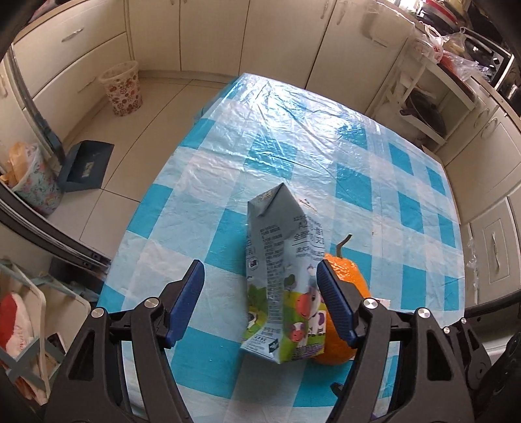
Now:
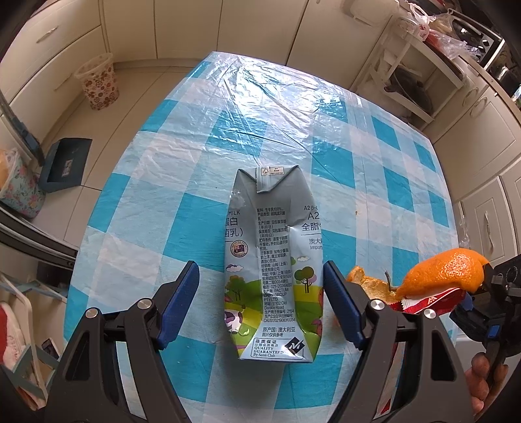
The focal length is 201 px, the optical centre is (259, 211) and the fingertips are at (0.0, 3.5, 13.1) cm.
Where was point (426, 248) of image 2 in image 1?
[433, 266]
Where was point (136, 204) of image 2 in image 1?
[179, 215]
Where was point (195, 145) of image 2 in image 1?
[233, 165]
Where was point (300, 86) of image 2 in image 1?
[325, 113]
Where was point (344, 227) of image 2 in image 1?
[362, 245]
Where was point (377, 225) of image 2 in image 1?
[390, 245]
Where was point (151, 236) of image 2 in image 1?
[193, 245]
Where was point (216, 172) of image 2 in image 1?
[253, 191]
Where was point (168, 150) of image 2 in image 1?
[209, 168]
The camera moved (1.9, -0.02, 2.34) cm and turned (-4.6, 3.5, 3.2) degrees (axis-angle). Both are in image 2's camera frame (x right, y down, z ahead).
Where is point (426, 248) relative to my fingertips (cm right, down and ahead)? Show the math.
Match in image 1: (433, 266)
Lens distortion: too large to triangulate
Depth by eye ~ 19.2 cm
Right of the camera ~ 22.0 cm
Down from the camera ~ 4.9 cm
Offset = (right, down, depth) - fingertips = (22.0, 4.9, 19.2) - (0.0, 3.5, 13.1) = (22.0, 1.4, 6.1) cm
Between the fingers? no
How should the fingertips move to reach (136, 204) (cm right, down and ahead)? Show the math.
Match in image 1: (179, 215)
Lens distortion: too large to triangulate
Depth by eye ~ 14.6 cm
Right of the camera ~ -10.3 cm
Down from the camera ~ -0.6 cm
Offset = (right, down, depth) - fingertips = (-10.3, -0.6, 14.6) - (0.0, 3.5, 13.1) = (-10.3, -4.1, 1.5) cm
Between the fingers? no
